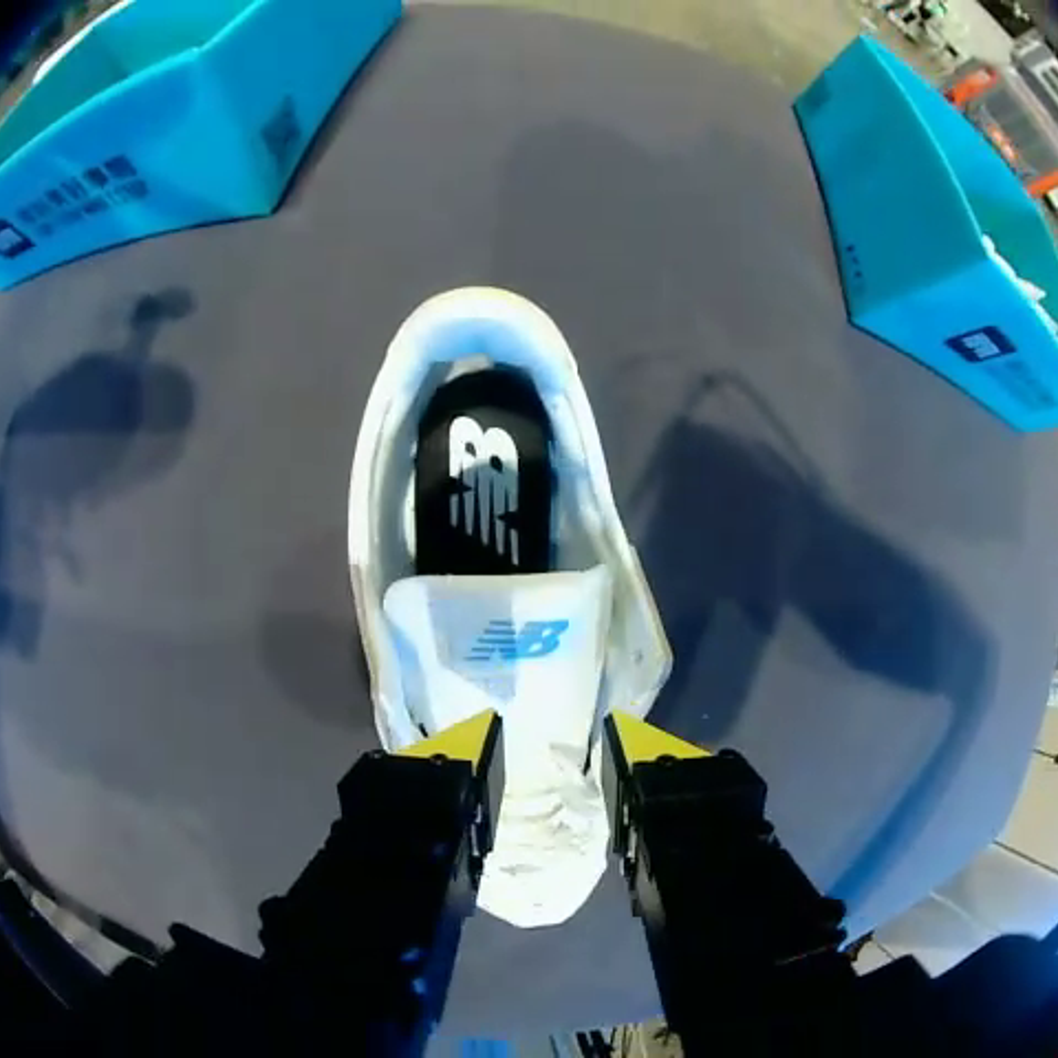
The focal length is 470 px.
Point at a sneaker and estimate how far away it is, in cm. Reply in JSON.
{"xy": [503, 596], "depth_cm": 13.5}
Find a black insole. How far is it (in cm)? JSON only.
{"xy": [483, 435], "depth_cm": 17.9}
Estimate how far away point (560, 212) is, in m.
0.230
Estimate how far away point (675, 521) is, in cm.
24.7
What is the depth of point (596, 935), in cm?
24.5
